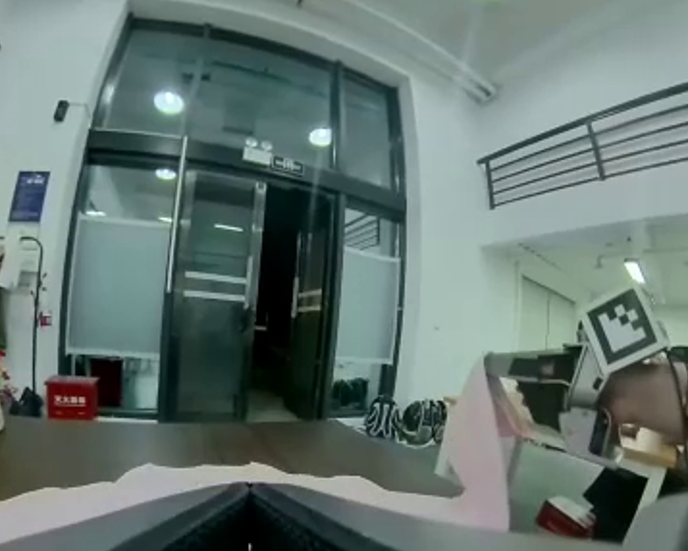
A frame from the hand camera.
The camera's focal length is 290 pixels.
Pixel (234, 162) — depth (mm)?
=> Around 2648 mm
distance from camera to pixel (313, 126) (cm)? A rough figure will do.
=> Around 340 cm
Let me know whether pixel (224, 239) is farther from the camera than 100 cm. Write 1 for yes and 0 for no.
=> 1
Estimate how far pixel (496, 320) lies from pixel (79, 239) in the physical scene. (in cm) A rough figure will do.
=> Around 502 cm
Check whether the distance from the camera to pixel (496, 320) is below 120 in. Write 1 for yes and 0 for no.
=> 0
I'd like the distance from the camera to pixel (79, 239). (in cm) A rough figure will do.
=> Around 188 cm
